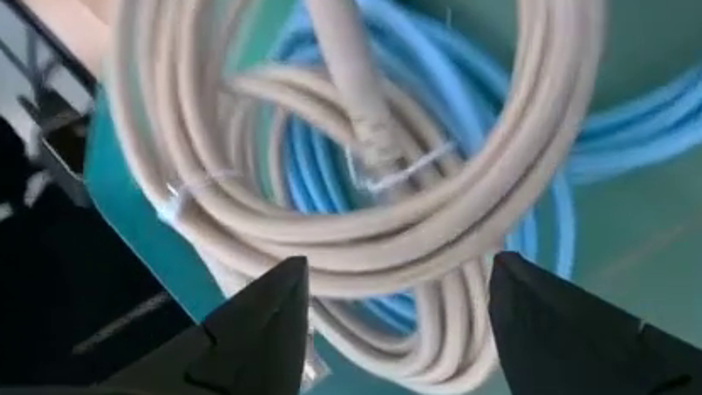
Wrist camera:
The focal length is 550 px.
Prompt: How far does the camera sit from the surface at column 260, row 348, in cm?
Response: About 6.9 centimetres.

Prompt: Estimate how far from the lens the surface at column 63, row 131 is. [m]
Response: About 0.313 metres.

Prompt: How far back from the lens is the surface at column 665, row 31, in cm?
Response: About 14.6 centimetres.

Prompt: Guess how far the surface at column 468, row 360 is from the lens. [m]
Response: About 0.168 metres.

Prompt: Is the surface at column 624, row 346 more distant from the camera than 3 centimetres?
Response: Yes.

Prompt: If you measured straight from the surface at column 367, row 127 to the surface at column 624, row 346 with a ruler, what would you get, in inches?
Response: About 3.3 inches.

